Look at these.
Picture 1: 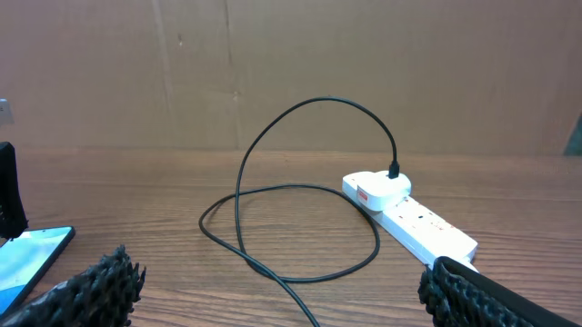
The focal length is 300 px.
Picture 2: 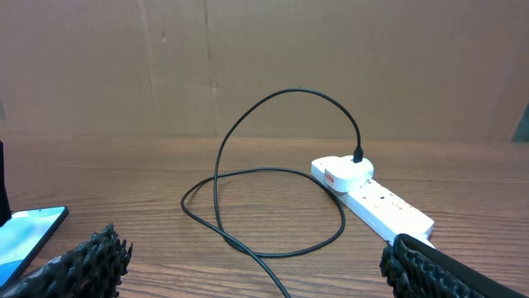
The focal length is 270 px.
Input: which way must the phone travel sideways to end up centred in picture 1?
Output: right
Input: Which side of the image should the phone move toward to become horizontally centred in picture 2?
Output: right
